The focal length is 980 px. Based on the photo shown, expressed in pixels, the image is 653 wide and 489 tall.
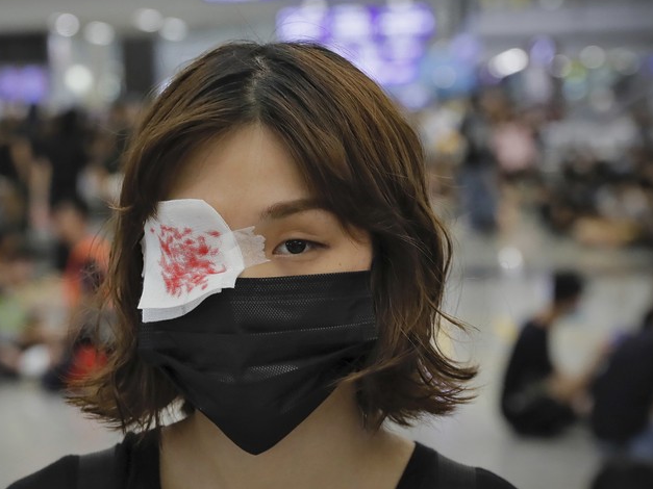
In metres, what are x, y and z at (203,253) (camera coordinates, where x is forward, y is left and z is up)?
(1.25, 0.16, -0.01)

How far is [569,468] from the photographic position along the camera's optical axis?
5.35 meters

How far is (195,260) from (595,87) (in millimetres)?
21229

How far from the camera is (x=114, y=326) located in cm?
149

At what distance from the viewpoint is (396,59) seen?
330 inches

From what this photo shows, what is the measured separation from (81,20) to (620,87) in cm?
1109

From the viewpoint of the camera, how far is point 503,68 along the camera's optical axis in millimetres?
22247

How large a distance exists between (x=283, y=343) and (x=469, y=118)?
460 inches

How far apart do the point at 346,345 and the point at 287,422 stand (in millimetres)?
125

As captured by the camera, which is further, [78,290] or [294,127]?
[78,290]

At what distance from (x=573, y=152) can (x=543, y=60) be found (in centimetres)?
350

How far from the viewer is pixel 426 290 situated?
1348 mm

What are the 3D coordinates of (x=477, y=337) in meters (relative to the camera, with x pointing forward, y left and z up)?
(1.71, -0.26, -0.16)

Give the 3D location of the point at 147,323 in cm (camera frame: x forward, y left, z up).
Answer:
(129, 24, -10)

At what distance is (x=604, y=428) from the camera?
18.1ft

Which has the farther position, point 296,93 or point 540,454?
point 540,454

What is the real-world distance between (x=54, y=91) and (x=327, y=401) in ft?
78.2

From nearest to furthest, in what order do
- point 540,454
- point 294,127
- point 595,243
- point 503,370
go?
point 294,127 < point 540,454 < point 503,370 < point 595,243

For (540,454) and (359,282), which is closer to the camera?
(359,282)

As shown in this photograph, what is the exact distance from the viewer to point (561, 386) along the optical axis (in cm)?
601

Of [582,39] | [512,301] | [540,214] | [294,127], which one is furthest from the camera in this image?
[582,39]

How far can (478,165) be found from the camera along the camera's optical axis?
501 inches

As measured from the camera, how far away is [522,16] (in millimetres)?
18323
